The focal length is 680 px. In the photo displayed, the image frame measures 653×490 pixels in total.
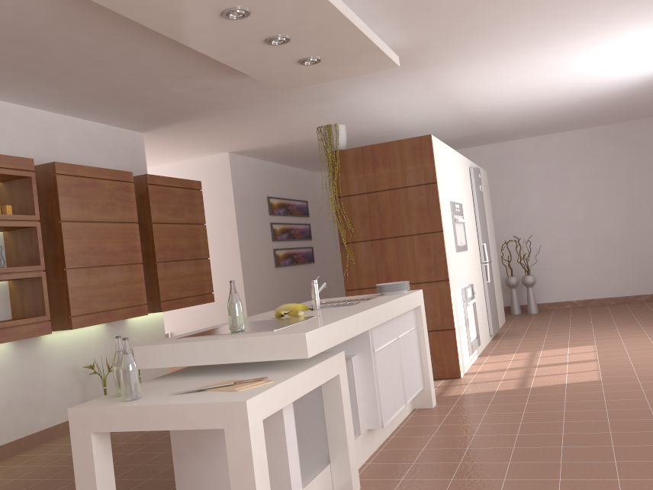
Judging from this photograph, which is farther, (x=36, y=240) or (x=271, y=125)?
(x=271, y=125)

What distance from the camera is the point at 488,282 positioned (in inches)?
292

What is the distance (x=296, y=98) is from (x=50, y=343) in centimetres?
280

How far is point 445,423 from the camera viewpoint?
4150 mm

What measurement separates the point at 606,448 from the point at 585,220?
6757 mm

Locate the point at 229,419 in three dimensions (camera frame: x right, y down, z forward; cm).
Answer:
(-32, 58, 226)

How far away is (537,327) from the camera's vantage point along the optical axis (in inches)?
313

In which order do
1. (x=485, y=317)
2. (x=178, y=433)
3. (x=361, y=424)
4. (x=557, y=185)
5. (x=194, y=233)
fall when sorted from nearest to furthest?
(x=178, y=433) < (x=361, y=424) < (x=194, y=233) < (x=485, y=317) < (x=557, y=185)

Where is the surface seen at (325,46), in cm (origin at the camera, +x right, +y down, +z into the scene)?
(-1, -120, 407)

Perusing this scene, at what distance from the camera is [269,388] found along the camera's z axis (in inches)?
94.7

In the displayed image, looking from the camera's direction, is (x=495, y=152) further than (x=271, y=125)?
Yes

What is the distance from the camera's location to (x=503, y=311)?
28.9 feet

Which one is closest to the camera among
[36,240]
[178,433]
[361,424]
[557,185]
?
[178,433]

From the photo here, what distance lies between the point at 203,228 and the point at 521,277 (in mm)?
5210

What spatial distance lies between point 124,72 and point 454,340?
322cm

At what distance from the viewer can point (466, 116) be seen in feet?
24.9

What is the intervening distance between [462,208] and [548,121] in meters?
2.82

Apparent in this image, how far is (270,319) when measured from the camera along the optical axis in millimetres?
3597

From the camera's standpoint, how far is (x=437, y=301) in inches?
218

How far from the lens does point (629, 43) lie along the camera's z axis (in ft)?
17.5

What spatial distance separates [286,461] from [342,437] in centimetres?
44

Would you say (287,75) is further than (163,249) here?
No

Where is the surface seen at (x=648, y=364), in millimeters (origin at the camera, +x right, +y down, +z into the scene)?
(2454, 911, 5159)
